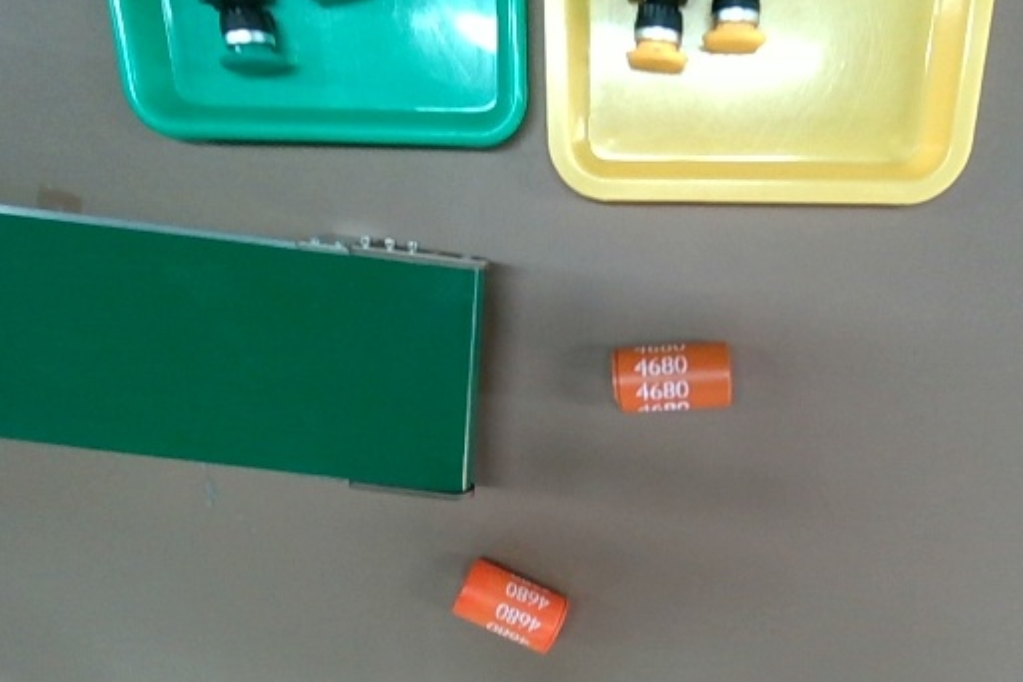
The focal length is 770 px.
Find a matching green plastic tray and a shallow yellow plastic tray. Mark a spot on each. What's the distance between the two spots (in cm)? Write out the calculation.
Matching green plastic tray: pixel (415, 62), depth: about 49.3 cm
Shallow yellow plastic tray: pixel (850, 108), depth: about 49.8 cm
Gap in the image plane: about 28.2 cm
Depth gap = 49.8 - 49.3 = 0.5 cm
Straight-line distance = sqrt(gap in the image plane^2 + depth gap^2) = sqrt(28.2^2 + 0.5^2) = 28.2 cm
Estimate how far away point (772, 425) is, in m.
0.574
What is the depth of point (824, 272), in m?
0.534
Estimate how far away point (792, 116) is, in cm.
50.0
